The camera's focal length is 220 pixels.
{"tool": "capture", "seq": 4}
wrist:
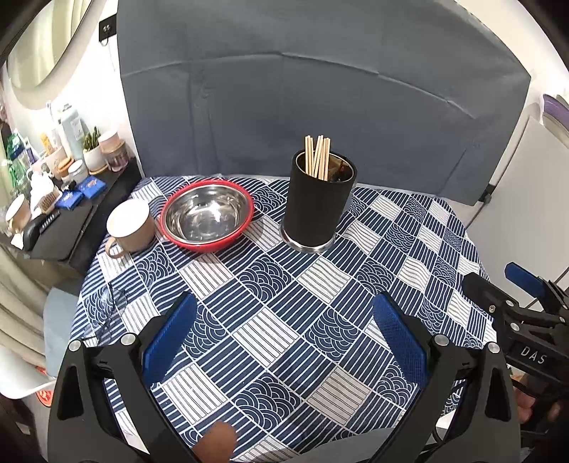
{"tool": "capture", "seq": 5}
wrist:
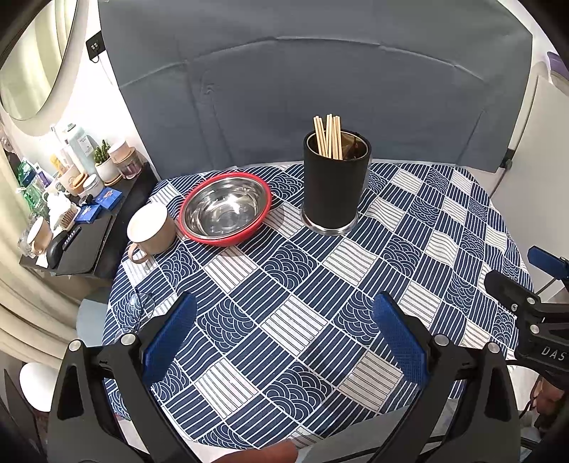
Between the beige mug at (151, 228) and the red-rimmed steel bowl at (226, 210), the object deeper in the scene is the red-rimmed steel bowl.
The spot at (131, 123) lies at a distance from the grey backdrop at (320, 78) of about 47.2 centimetres.
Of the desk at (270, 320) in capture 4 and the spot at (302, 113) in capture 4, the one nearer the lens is the desk at (270, 320) in capture 4.
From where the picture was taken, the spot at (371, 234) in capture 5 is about 39.8 centimetres away.
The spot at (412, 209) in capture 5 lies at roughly 43.3 centimetres from the camera.
